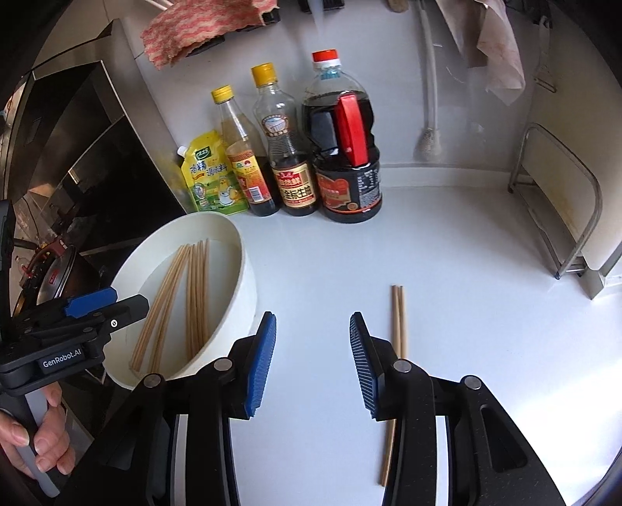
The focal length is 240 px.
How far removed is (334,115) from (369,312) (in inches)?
9.65

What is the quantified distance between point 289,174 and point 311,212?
0.287 feet

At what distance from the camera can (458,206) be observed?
1.133 feet

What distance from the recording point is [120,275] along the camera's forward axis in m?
0.324

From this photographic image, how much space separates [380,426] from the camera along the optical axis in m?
0.194

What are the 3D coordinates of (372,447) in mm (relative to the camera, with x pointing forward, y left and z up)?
(182, -60, -181)

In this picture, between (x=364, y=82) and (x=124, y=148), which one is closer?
(x=364, y=82)

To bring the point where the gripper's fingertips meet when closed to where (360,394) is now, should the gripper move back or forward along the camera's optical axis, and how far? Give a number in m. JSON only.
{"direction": "forward", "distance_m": 0.092}

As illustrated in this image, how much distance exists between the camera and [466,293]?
0.257 metres

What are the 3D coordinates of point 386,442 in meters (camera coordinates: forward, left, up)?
(0.182, -0.074, -0.176)

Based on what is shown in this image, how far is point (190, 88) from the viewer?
0.293 m

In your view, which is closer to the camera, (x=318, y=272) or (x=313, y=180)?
(x=318, y=272)

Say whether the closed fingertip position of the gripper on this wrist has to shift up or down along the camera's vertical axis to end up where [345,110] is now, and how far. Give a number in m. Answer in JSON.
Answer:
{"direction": "up", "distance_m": 0.214}

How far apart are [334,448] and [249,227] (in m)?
0.372

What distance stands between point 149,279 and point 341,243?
35.5 centimetres

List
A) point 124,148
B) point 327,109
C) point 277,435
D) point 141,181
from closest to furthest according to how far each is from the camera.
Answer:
point 277,435 → point 327,109 → point 124,148 → point 141,181

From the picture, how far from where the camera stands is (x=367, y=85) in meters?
0.280

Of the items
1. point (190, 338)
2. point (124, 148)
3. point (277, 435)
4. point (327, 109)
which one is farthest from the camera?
point (124, 148)

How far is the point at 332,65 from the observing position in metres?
0.212

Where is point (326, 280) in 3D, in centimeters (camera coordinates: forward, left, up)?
(31.8, -1.9, -2.1)

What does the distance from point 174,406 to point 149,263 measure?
0.406 metres

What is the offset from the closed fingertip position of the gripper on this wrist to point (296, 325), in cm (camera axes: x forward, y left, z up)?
(15.8, 2.1, -3.8)

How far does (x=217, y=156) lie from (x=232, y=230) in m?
0.185

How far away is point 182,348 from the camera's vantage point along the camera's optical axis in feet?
0.887

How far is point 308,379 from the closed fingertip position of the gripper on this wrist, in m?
0.145

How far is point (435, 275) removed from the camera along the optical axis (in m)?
0.283

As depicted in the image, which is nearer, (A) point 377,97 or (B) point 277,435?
(B) point 277,435
